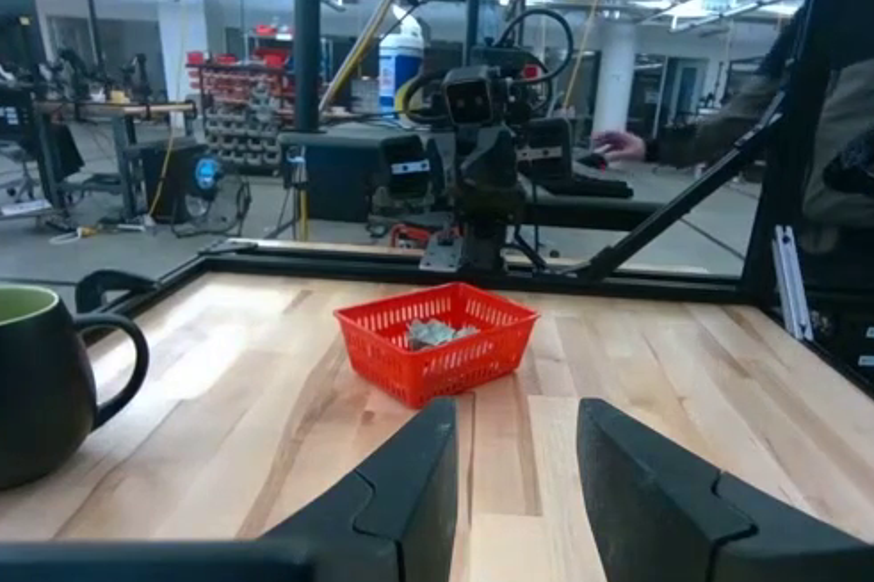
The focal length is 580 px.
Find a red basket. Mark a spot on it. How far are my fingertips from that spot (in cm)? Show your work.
Where the fingertips would meet: at (521, 423), depth ~ 11.0 cm
Red basket: at (437, 371), depth ~ 43.5 cm
Ahead = object depth - fingertip depth = 43.5 - 11.0 = 32.5 cm
Right of the fingertips ~ -3.3 cm
Down from the fingertips ~ 1.8 cm
Straight-line distance = sqrt(ahead**2 + right**2 + down**2) = sqrt(32.5**2 + (-3.3)**2 + 1.8**2) = 32.7 cm
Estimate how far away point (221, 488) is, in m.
0.344
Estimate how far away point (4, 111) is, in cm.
317.6
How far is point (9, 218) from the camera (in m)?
3.195
